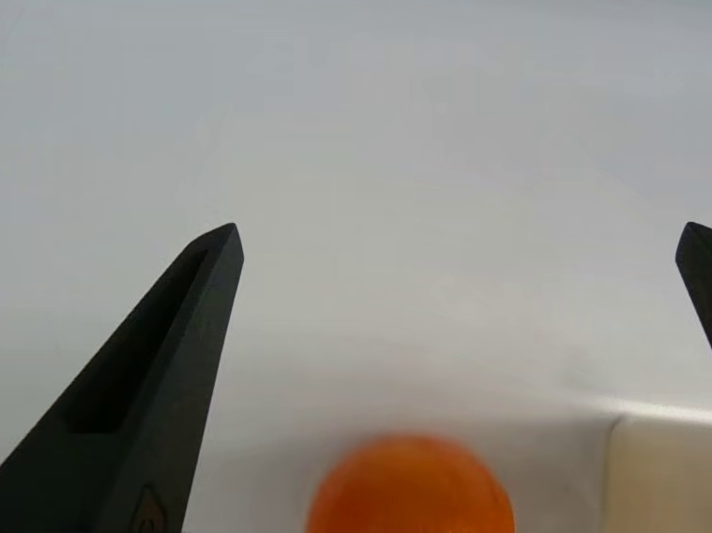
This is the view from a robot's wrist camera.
estimated depth of pixel x=83, y=60: 29cm
Distance (pixel x=276, y=47, pixel x=83, y=60): 9cm
point-to-point distance pixel x=202, y=217–pixel x=632, y=183: 20cm
less depth (pixel x=650, y=452 vs pixel x=276, y=47): pixel x=650, y=452
viewer distance to pixel x=632, y=183: 28cm
